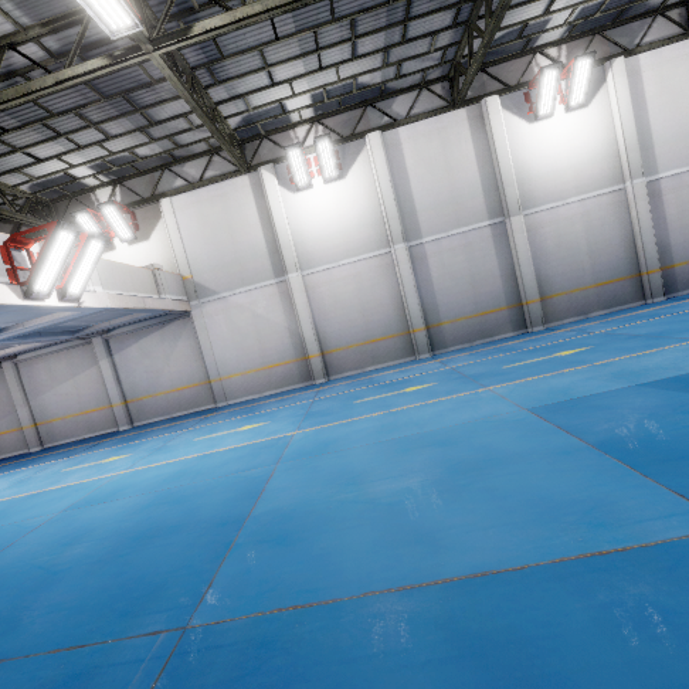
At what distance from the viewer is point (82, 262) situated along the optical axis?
9432 millimetres

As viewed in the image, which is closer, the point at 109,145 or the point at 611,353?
the point at 611,353

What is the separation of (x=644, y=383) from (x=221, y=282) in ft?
45.0

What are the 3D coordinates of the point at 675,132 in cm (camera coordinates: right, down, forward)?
(1083, -688, 1617)

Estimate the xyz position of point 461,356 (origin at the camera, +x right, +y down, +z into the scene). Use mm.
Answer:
(3671, 440, 14658)

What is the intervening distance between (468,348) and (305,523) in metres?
12.7

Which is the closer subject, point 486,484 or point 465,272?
point 486,484

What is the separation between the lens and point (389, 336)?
16.8 m

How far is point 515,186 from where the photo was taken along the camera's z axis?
16188 millimetres

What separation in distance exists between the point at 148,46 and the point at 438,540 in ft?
33.0

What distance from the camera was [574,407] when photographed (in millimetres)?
6637

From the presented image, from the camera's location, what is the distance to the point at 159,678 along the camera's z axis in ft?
9.25

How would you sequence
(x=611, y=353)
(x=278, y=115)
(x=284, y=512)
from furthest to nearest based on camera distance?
(x=278, y=115) > (x=611, y=353) > (x=284, y=512)

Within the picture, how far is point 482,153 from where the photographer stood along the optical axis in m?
16.4

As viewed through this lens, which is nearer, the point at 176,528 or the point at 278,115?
the point at 176,528

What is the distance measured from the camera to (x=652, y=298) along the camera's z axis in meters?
16.3

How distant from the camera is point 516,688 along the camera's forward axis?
87.8 inches

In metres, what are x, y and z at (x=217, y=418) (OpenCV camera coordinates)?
(-4.06, 2.41, 14.09)

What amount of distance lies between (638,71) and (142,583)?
1999 cm

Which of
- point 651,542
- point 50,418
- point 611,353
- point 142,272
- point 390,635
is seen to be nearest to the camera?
point 390,635

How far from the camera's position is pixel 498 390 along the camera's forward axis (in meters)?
8.80

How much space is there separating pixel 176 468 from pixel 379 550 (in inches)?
240

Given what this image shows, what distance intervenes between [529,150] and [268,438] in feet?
44.3
